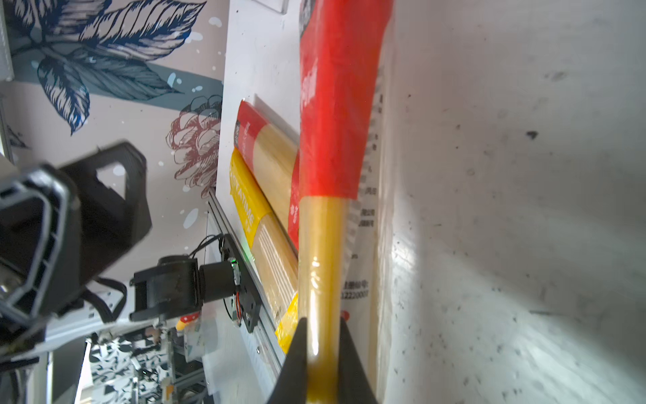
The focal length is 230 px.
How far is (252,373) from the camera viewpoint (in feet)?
1.278

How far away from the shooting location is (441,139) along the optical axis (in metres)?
0.134

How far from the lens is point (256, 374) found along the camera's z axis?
371 millimetres

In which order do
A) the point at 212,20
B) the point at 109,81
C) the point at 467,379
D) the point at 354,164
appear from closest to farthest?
1. the point at 354,164
2. the point at 467,379
3. the point at 109,81
4. the point at 212,20

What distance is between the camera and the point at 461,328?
128mm

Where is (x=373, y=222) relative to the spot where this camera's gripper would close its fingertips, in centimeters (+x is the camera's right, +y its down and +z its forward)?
(2.1, -4.2, -0.5)

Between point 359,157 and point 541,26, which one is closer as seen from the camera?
point 359,157

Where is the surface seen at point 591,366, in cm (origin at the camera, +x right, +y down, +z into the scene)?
(10.7, 6.3, 9.0)

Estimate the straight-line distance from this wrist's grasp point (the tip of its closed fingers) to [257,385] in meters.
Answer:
0.381

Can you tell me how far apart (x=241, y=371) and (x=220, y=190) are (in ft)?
1.204

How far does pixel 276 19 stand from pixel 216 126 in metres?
0.378

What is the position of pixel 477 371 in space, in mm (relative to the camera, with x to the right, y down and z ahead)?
(83, 87, 122)

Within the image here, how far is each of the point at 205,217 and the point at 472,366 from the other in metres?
0.711

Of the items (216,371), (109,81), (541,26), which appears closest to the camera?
(541,26)

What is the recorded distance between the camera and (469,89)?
0.401ft

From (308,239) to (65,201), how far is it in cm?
11.4

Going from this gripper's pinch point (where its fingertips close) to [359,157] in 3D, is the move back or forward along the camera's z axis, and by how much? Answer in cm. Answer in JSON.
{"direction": "back", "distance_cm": 2.2}

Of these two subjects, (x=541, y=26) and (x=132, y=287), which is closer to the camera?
(x=541, y=26)

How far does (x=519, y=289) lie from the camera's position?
0.352ft

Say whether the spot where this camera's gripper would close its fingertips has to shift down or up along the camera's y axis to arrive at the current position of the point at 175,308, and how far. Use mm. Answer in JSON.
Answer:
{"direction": "down", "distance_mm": 103}

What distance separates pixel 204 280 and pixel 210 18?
53.2 centimetres

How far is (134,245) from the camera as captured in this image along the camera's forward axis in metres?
0.169

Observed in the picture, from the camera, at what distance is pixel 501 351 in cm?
11.3

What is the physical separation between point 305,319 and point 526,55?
0.473 ft

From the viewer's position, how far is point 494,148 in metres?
0.114

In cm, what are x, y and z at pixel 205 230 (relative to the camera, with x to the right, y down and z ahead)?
(-36.0, 9.2, 70.1)

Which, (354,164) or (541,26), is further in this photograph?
(541,26)
